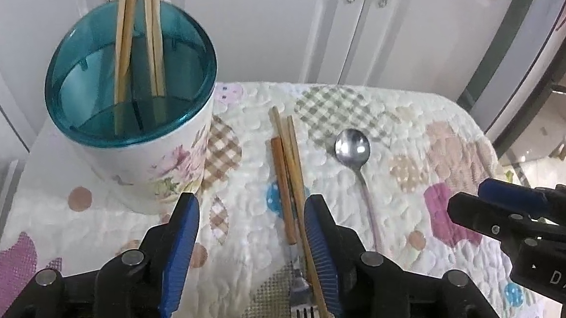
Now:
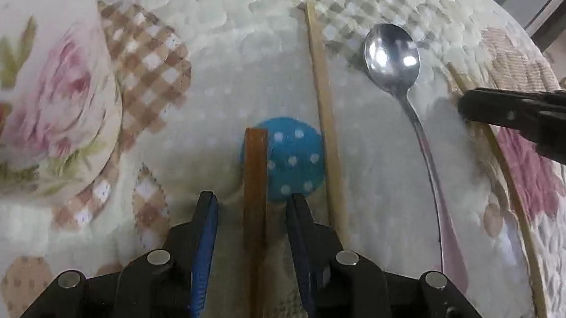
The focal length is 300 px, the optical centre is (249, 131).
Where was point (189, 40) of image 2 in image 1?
[240, 134]
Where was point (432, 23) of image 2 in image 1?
[385, 125]
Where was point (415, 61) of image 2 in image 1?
[365, 149]
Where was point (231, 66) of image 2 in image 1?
[263, 151]
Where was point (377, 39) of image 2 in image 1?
[343, 138]
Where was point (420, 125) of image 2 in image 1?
[366, 186]
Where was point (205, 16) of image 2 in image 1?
[248, 122]
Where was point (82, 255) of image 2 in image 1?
hidden
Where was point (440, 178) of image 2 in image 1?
[377, 213]
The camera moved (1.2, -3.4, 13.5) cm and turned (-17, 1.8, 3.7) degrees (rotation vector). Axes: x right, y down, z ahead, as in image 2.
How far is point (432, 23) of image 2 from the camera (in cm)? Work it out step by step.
Same point in image 1: (385, 125)
Lens distortion: too large to triangulate
Depth by eye ≈ 18.4 cm
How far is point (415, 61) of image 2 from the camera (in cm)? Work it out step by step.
Same point in image 1: (365, 149)
Lens distortion: too large to triangulate
Depth by eye ≈ 14.8 cm
